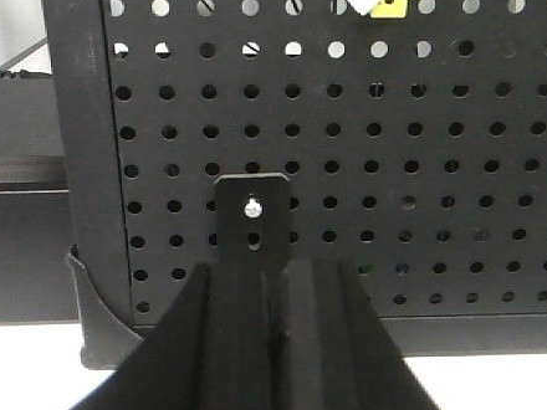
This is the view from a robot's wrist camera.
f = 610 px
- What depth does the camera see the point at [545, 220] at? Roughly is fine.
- 10 in.
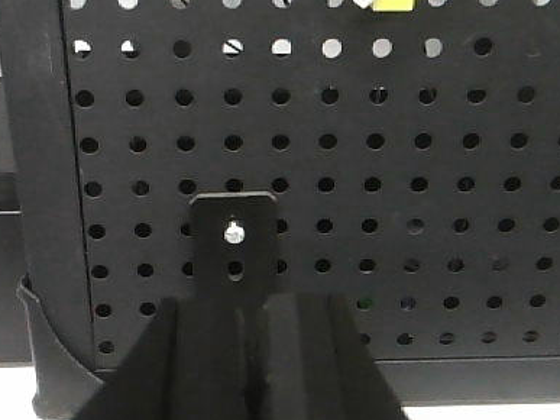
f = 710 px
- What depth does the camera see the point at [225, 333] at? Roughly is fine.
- 4 in.
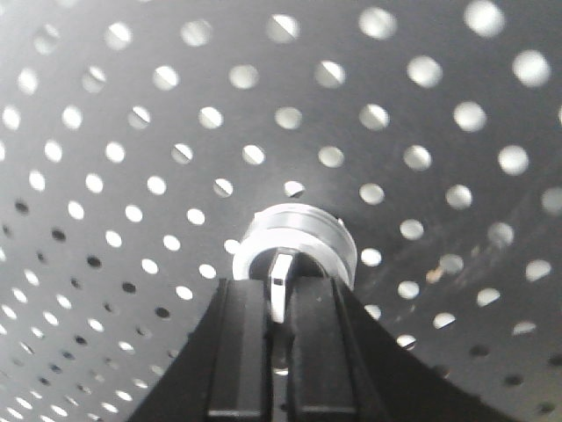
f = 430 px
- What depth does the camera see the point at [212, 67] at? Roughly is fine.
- 5 in.
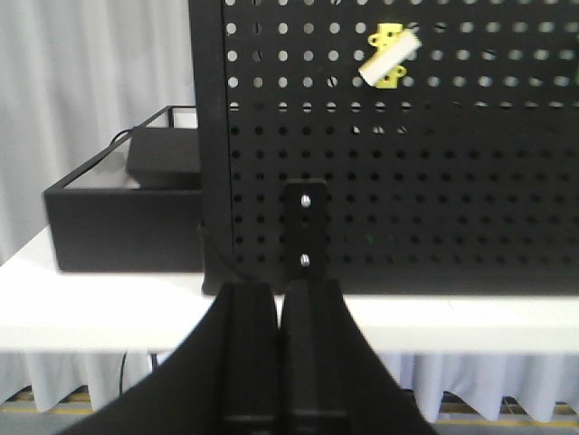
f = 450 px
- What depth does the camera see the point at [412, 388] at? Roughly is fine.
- 49 in.
